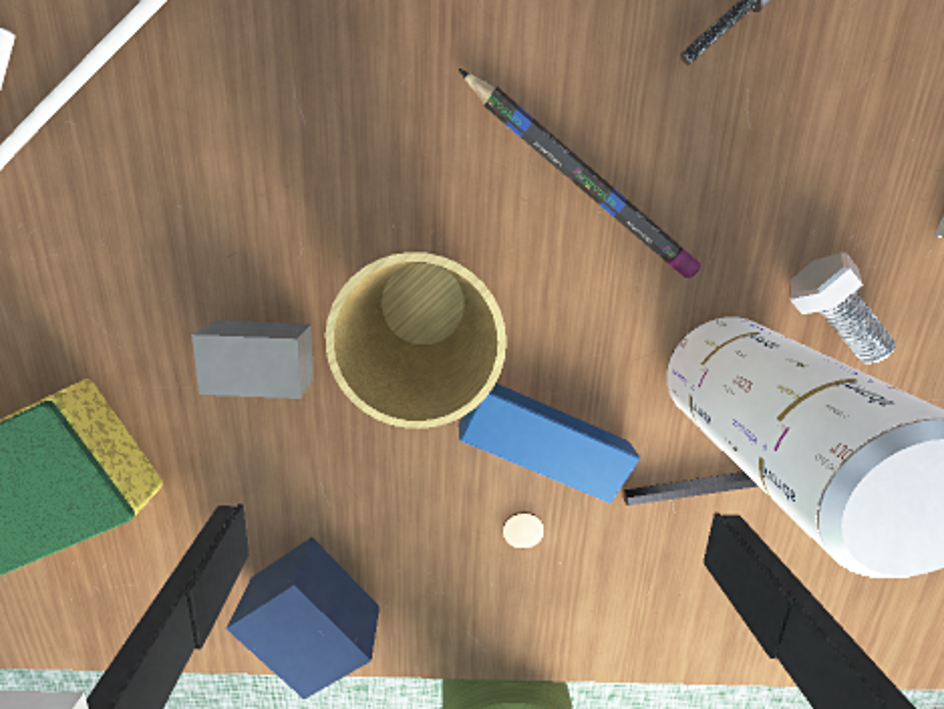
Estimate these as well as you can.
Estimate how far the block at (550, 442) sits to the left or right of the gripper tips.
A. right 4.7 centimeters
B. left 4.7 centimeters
A
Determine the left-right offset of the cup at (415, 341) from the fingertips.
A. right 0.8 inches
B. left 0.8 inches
B
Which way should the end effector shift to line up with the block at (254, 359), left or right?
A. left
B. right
A
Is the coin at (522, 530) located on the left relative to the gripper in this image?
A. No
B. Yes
A
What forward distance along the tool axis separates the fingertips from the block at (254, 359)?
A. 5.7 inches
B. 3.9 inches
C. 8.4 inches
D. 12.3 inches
A
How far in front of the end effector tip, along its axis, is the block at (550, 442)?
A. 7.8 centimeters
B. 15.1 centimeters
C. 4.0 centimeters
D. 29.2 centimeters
B
